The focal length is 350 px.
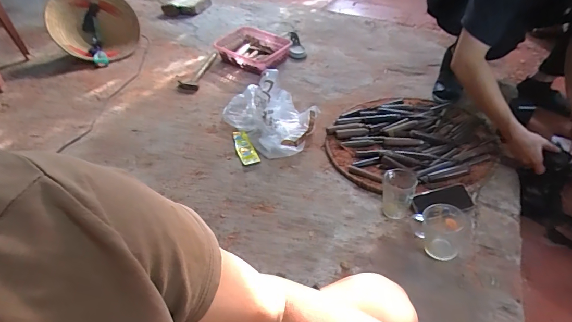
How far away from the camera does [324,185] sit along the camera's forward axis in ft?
3.279

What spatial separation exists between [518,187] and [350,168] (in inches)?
17.23

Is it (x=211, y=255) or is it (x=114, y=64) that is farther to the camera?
(x=114, y=64)

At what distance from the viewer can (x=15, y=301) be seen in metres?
0.159

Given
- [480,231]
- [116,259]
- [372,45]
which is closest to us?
[116,259]

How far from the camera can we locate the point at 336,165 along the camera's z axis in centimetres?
105.5

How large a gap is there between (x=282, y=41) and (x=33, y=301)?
1.364m

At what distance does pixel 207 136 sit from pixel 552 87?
1.227m

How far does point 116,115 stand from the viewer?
118.8 cm

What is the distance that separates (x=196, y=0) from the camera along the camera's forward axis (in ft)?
5.062

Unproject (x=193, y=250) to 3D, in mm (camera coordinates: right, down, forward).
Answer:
(-68, 66, 256)

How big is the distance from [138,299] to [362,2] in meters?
2.012

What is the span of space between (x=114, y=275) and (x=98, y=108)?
1176 millimetres

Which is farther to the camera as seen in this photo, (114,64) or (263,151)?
(114,64)

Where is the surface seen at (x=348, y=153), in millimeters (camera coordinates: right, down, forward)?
(192, -22, 1076)

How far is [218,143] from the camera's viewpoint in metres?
1.116

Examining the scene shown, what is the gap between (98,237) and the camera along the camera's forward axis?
179 millimetres

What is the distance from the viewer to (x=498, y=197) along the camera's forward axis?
2.946ft

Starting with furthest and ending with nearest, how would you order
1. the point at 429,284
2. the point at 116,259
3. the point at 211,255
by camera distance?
1. the point at 429,284
2. the point at 211,255
3. the point at 116,259

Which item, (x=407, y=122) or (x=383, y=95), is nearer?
(x=407, y=122)

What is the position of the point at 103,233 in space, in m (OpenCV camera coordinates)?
(-0.095, 0.037, 0.180)

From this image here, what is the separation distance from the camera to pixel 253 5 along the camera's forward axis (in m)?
1.614

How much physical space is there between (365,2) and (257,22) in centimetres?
65.9
